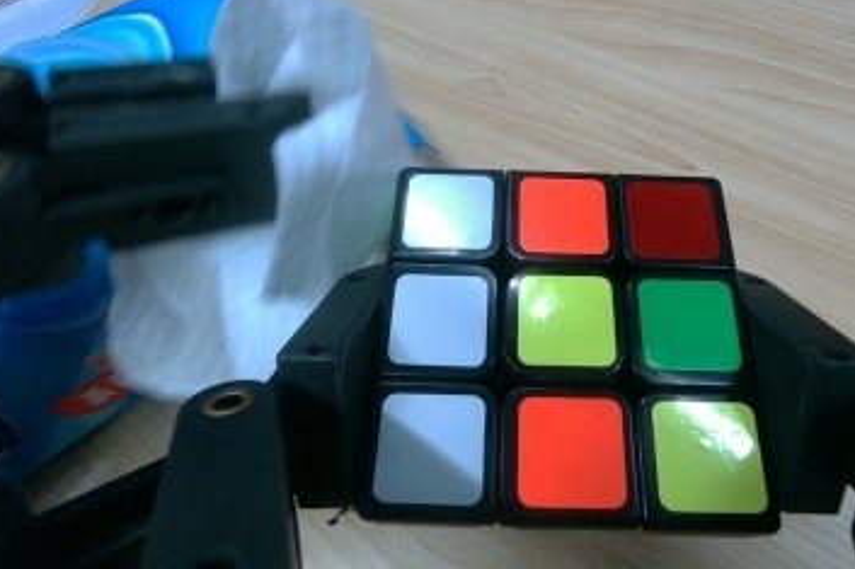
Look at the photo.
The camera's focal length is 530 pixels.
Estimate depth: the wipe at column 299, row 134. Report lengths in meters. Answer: It's roughly 0.093 m from the lens.
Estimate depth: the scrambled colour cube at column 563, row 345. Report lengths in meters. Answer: It's roughly 0.070 m from the lens.
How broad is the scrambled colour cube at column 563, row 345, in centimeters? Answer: 4.9 cm, roughly.
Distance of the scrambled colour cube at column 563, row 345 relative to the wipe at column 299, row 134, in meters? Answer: roughly 0.060 m
